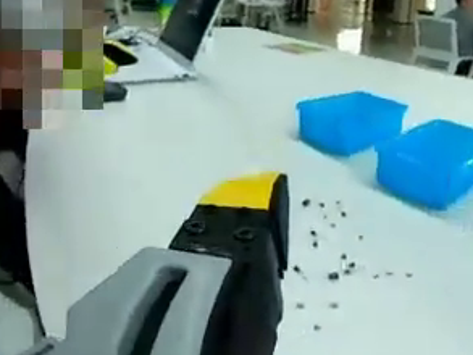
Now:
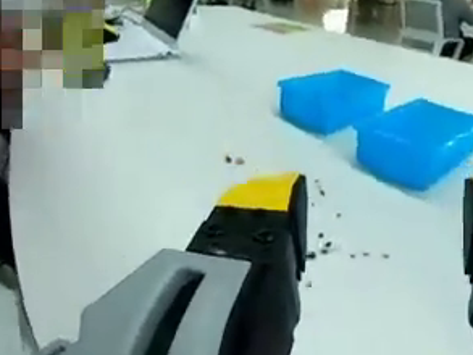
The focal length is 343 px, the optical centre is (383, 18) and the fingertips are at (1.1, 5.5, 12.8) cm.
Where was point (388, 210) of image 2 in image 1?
[410, 231]
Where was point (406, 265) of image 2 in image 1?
[427, 285]
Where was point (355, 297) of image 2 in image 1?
[379, 316]
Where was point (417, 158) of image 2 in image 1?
[437, 178]
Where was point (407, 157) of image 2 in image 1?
[427, 177]
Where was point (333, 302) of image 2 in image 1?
[354, 320]
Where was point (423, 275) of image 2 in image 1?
[444, 294]
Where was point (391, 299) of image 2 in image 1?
[414, 317]
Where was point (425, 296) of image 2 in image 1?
[444, 315]
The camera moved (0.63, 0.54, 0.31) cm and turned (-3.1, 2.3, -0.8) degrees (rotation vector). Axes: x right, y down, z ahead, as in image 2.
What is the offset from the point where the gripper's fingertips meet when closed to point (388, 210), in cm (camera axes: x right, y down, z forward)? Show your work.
Same point in image 1: (410, 231)
Lens distortion: too large to triangulate
Depth ≈ 31.9 cm
Right of the camera ≈ 0.5 cm
Down from the camera ≈ 20.1 cm
Offset = (right, down, depth) − fingertips = (0.5, 20.1, 31.9) − (1.1, 5.5, 12.8) = (-0.6, 14.6, 19.1) cm
Would closing now pinch that exact spot? no
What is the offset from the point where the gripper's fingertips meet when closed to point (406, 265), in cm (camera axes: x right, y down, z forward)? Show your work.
Same point in image 1: (427, 285)
Lens distortion: too large to triangulate
Depth ≈ 23.8 cm
Right of the camera ≈ 2.0 cm
Down from the camera ≈ 21.2 cm
Offset = (right, down, depth) − fingertips = (2.0, 21.2, 23.8) − (1.1, 5.5, 12.8) = (0.9, 15.7, 11.0) cm
Would closing now pinch that exact spot? no
